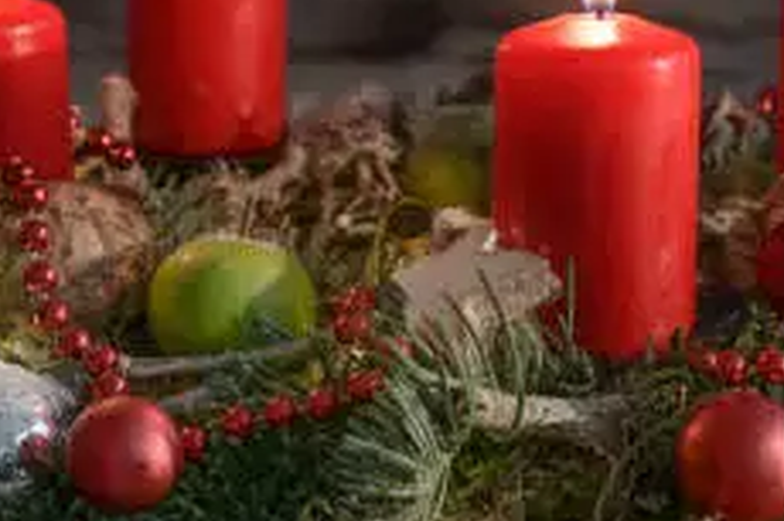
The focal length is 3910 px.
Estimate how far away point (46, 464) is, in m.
1.164
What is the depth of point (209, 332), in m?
1.234
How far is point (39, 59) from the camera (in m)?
1.322
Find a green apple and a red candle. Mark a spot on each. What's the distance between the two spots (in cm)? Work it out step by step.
Green apple: at (230, 297), depth ≈ 123.3 cm
Red candle: at (605, 161), depth ≈ 122.3 cm
Difference across the image ≈ 12.6 cm
Depth difference = 123.3 − 122.3 = 1.0 cm
Total distance = √(difference across the image² + depth difference²) = √(12.6² + 1.0²) = 12.6 cm
